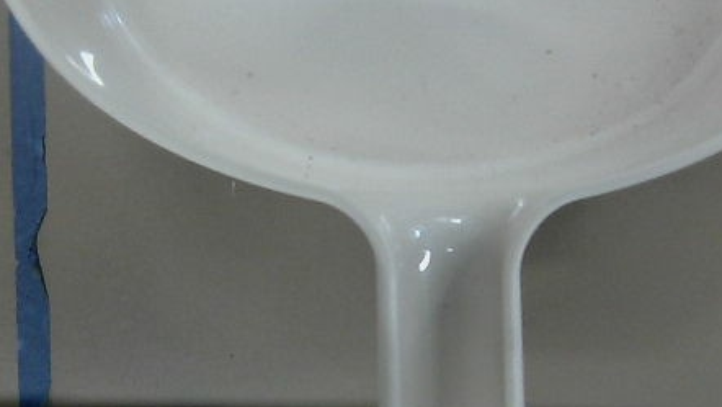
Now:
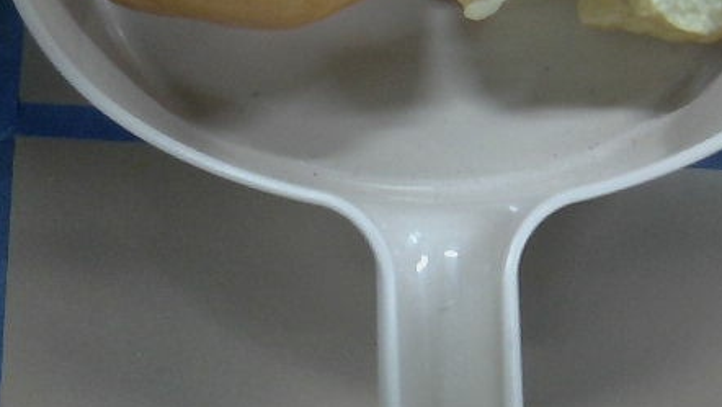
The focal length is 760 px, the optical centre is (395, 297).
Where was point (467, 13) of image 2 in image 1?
out of view
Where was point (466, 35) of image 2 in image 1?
out of view
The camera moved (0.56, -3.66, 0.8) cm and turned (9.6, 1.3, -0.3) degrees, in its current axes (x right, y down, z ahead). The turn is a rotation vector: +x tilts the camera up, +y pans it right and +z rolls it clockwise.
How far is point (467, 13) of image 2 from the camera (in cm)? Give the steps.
Same point in image 1: out of view, so can't triangulate
Depth by eye: about 20.0 cm
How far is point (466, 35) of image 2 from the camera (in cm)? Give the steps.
Same point in image 1: out of view, so can't triangulate
Depth by eye: about 20.6 cm
